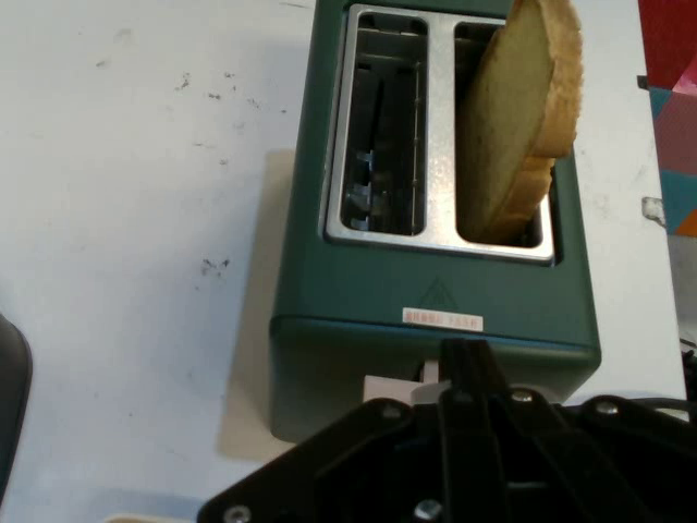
Q: Tell me how far into the scene the point at (65, 366) sits, measured from the camera.
A: 40.5 cm.
Q: Estimate how far from the lens the point at (597, 204) is.
A: 49.8 cm.
Q: How far is it from the point at (471, 303) over to the point at (51, 356)?
A: 27.9 cm.
Q: Order the point at (227, 269) and the point at (471, 303) by distance to the camera: which is closest?
A: The point at (471, 303).
Q: I'd like the distance from the camera to the point at (155, 498).
A: 37.1 cm.
Q: From the point at (97, 366), how far is the point at (155, 498)?
A: 8.9 cm.
Q: is the point at (51, 356) further away than 20 cm from cam
Return a boolean.
A: True
Q: Is distance camera to the point at (97, 366) smaller than 20 cm? Return a boolean.
A: False
